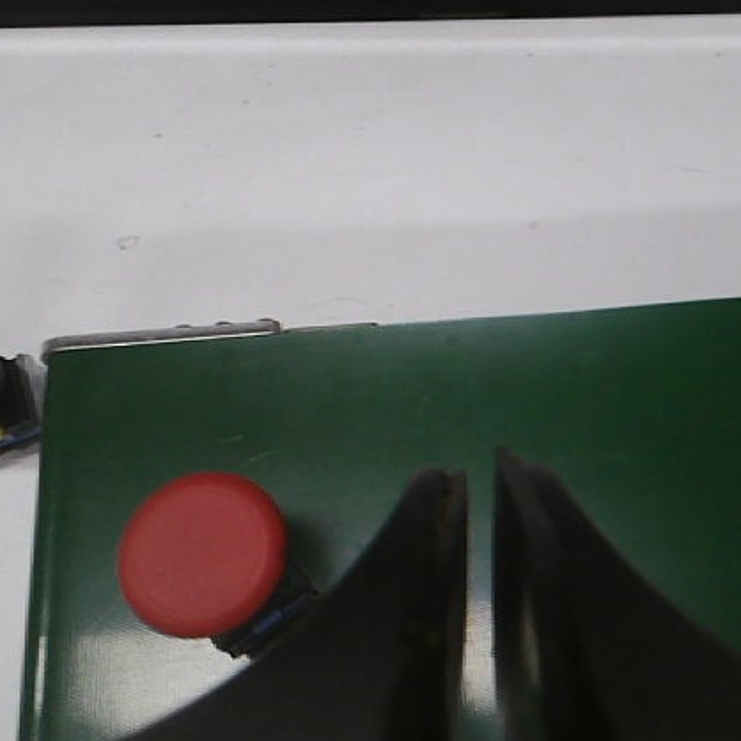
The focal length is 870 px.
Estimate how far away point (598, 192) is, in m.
0.408
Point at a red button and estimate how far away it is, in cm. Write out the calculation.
Location: (202, 550)
Edge pixels: (119, 554), (284, 554)
Apparent size = 284 - 119 = 165 px
Actual size: about 4.1 cm
Depth = focal length * actual size / apparent size = 870 * 4.1 / 165 = 21.6 cm
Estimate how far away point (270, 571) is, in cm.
22.4
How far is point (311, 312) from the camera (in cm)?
37.7
